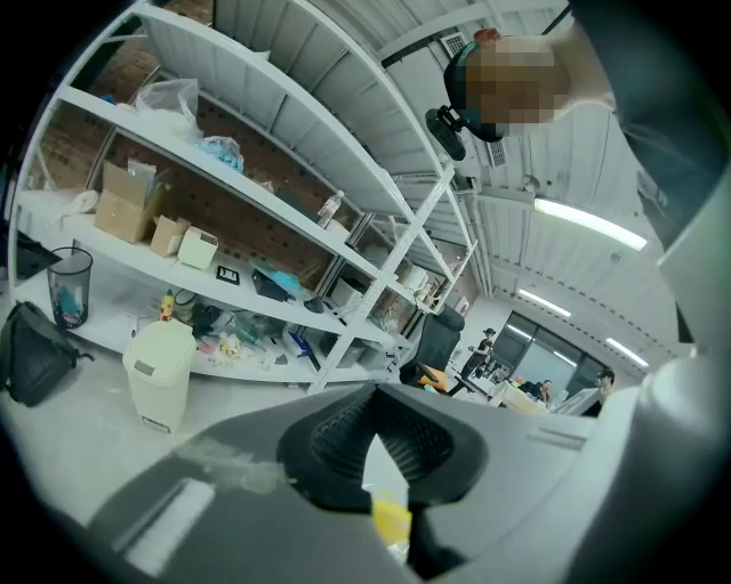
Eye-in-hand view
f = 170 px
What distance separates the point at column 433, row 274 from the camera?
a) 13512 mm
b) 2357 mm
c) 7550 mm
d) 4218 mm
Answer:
b) 2357 mm
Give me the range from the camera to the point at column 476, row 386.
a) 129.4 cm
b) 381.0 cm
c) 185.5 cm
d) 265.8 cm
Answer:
b) 381.0 cm
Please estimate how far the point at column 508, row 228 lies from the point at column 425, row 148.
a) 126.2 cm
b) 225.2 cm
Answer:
b) 225.2 cm
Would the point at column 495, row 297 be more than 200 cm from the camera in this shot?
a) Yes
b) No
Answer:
a) Yes
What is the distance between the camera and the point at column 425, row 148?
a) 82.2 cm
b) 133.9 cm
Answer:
a) 82.2 cm
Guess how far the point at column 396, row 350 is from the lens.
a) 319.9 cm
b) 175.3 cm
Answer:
b) 175.3 cm
